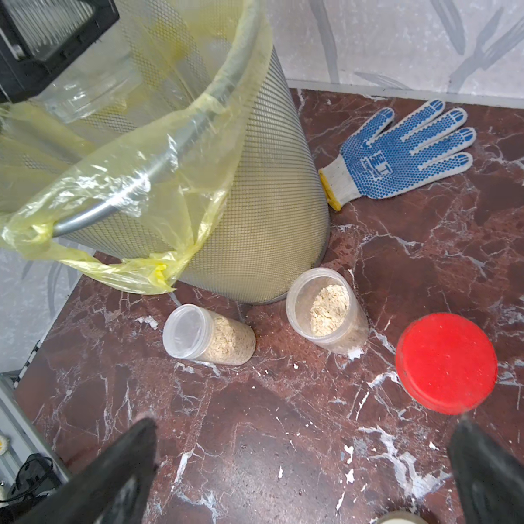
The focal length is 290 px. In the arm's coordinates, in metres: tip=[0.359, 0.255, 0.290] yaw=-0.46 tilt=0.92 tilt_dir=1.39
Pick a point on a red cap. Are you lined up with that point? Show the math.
Red cap: pixel (446, 359)
Where the gripper would land if it went straight down: (385, 409)
Gap right in the picture ≈ 0.061 m
Gap up in the picture ≈ 0.036 m
Picture right, in the arm's axes = (cos(yaw), sin(yaw)) = (cos(-0.46), sin(-0.46)) = (0.896, -0.444)
Picture up, in the arm's axes = (-sin(yaw), cos(yaw)) = (0.444, 0.896)
Move = gap right × picture right + gap up × picture up = 0.061 × (0.896, -0.444) + 0.036 × (0.444, 0.896) = (0.071, 0.005) m
New position = tip + move = (0.359, 0.255) + (0.071, 0.005) = (0.430, 0.260) m
Distance to move = √(0.071² + 0.005²) = 0.071 m
Lined up (within 0.02 m)? 0.071 ≥ 0.02, so no
